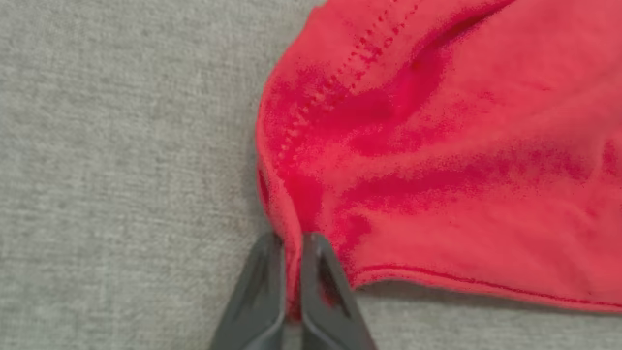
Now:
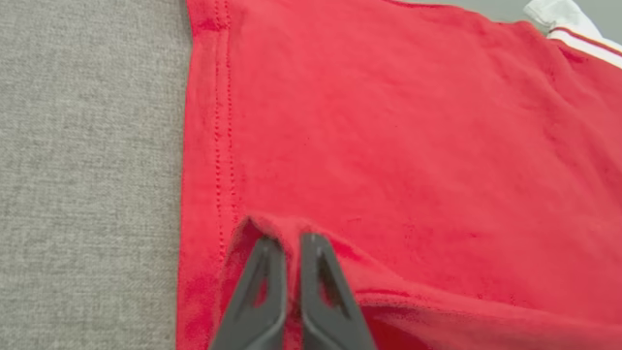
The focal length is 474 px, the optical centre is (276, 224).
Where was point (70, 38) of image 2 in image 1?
out of view
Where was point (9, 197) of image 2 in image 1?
out of view
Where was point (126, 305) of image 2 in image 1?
[4, 154]
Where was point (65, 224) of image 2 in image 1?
out of view
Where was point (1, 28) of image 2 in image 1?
out of view
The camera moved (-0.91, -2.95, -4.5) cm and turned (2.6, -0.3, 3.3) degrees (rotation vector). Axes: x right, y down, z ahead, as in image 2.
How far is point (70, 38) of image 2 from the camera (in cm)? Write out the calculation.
Match in image 1: out of view, so can't triangulate
Estimated depth: about 18.8 cm
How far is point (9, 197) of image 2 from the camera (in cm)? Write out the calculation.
Match in image 1: out of view, so can't triangulate
Estimated depth: about 14.3 cm
